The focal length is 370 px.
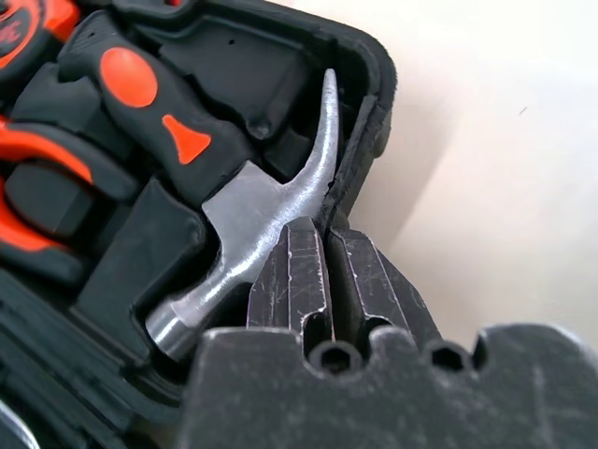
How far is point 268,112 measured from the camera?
0.420 feet

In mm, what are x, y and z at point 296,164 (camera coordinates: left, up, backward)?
(-1, 18, -120)

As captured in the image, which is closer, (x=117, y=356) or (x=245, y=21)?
(x=117, y=356)

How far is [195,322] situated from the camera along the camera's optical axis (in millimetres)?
115

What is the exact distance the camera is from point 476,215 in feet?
0.43

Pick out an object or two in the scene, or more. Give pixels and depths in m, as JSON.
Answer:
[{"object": "hammer", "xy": [252, 214], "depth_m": 0.111}]

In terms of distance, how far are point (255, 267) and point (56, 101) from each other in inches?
4.72

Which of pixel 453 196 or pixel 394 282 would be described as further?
pixel 453 196

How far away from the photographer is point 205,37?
0.481 ft

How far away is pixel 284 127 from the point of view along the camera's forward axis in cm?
12.7

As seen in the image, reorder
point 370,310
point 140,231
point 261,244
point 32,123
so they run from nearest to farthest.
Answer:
point 370,310 → point 261,244 → point 140,231 → point 32,123

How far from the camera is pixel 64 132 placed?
0.490ft

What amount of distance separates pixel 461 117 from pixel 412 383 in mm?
128

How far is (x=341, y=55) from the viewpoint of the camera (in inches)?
4.87

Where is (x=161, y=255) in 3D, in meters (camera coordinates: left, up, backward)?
(0.045, -0.012, -0.124)

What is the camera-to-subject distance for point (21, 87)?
166 millimetres

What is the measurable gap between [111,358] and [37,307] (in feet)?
0.12

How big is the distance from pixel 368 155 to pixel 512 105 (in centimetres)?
7.6
